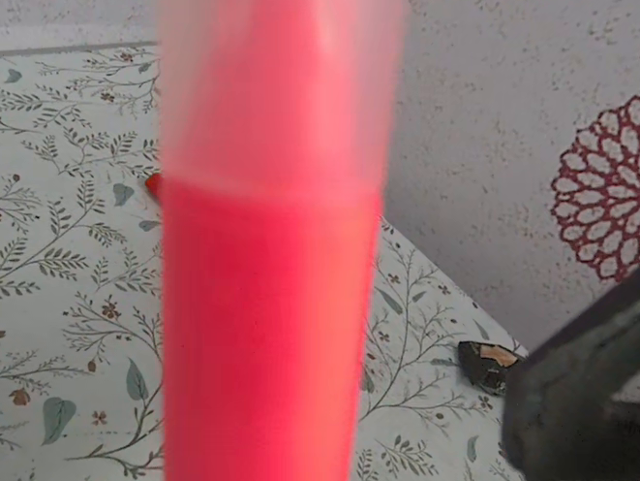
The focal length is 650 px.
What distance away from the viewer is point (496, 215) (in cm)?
72.7

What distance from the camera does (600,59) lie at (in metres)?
0.642

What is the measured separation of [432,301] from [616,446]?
56.1 centimetres

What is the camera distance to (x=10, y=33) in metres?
0.647

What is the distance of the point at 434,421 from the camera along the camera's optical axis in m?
0.537

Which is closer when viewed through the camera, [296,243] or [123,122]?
[296,243]

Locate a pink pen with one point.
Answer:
[263,418]

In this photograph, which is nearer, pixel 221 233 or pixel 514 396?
pixel 221 233

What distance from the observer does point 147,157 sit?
23.87 inches

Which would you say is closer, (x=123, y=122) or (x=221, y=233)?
(x=221, y=233)

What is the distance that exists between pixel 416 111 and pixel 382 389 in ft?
1.091

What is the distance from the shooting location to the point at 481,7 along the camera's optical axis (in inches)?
27.23

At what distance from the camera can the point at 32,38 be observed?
66.3cm

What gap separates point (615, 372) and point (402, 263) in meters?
0.589

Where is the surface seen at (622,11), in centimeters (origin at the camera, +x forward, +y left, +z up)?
(62.6, -26.1, 18.7)

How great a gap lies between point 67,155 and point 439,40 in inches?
15.82

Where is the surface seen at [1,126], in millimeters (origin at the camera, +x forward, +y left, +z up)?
(541, 278, 92)

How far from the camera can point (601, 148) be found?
659mm
